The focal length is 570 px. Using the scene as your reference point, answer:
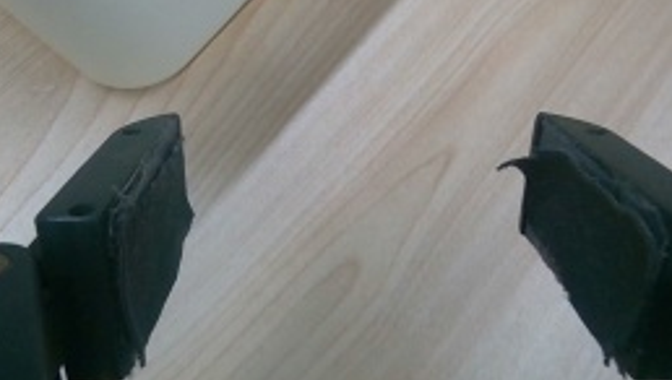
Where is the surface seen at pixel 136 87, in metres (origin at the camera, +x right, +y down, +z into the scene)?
(-0.068, -0.035, 0.189)

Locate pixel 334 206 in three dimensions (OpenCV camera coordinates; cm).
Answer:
(-0.1, 0.5, 18.5)

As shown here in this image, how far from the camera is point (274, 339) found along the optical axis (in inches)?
6.85

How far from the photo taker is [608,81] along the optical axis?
0.20 m

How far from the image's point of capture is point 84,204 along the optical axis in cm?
7.6

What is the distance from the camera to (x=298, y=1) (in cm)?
20.7

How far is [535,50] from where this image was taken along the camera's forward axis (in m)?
0.20

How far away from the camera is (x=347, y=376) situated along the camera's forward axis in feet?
0.56

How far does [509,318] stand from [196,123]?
0.392 ft

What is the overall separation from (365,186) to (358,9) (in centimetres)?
6.8

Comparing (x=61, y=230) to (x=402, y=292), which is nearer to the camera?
(x=61, y=230)

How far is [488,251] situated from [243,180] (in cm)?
8.2

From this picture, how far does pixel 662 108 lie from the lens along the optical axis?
7.70 inches

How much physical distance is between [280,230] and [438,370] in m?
0.06

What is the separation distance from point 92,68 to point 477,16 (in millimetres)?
135

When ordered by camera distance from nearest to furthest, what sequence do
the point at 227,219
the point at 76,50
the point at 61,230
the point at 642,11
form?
1. the point at 61,230
2. the point at 76,50
3. the point at 227,219
4. the point at 642,11

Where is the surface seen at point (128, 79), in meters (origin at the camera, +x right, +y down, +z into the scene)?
(-0.068, -0.037, 0.183)

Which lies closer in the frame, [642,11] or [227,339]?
[227,339]

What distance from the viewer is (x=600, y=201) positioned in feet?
0.23

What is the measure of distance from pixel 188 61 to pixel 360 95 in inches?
2.47

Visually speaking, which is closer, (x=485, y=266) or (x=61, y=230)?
(x=61, y=230)

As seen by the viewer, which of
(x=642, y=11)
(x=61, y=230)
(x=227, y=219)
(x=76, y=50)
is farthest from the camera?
(x=642, y=11)

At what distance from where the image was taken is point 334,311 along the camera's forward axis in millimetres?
176
